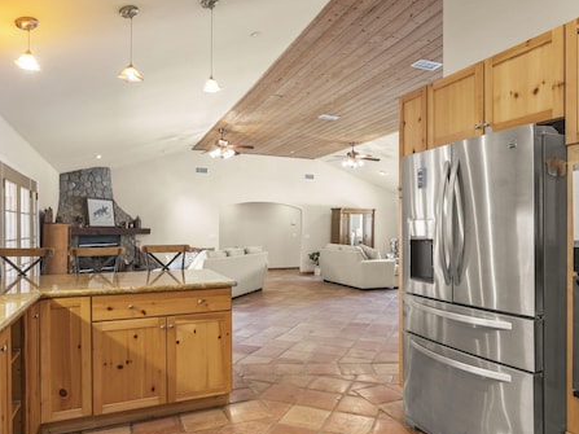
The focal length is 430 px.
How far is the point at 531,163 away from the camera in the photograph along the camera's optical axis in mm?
2043

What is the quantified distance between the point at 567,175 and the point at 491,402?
1.17 metres

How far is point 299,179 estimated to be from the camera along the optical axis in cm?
1215

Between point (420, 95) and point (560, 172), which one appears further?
point (420, 95)

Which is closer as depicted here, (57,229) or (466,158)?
(466,158)

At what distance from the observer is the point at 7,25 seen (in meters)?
2.51

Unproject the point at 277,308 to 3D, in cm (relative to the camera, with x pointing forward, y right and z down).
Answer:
(665, -18, 143)

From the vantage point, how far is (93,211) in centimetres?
939

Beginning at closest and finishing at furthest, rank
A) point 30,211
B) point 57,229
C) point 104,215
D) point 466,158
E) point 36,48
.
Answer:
point 466,158 → point 36,48 → point 30,211 → point 57,229 → point 104,215

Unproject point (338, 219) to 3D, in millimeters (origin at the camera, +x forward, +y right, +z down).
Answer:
(11873, 1347, 82)

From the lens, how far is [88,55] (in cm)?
326

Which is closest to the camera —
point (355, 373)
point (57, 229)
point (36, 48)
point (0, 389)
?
point (0, 389)

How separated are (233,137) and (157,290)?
637 cm

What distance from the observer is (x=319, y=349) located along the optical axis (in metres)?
4.50

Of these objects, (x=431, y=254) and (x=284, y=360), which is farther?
(x=284, y=360)

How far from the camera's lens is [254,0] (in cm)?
311

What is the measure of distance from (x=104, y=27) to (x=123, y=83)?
4.32 feet

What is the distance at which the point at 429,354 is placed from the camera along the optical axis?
253 cm

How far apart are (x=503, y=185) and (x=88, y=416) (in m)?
2.75

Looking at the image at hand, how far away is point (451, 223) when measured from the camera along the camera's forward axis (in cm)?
241

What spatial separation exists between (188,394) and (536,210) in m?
2.37

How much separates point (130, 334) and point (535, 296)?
7.55 ft

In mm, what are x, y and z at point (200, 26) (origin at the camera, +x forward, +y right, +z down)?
(3257, -662, -1406)
